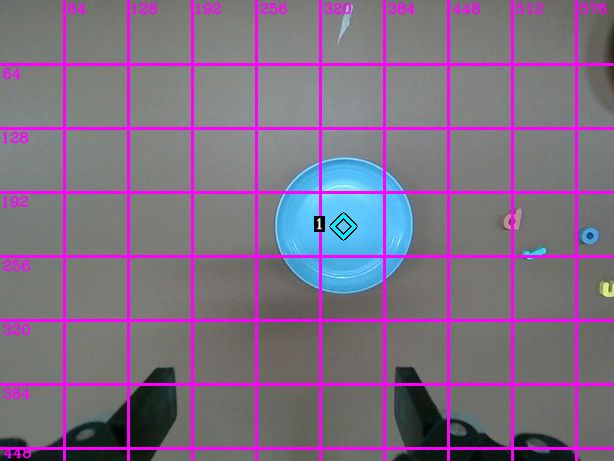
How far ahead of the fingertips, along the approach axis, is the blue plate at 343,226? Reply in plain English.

394 mm more.

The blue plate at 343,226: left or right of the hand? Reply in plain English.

Right, judging by the image.

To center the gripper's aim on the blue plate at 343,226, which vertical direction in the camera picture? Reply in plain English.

In the picture, up.

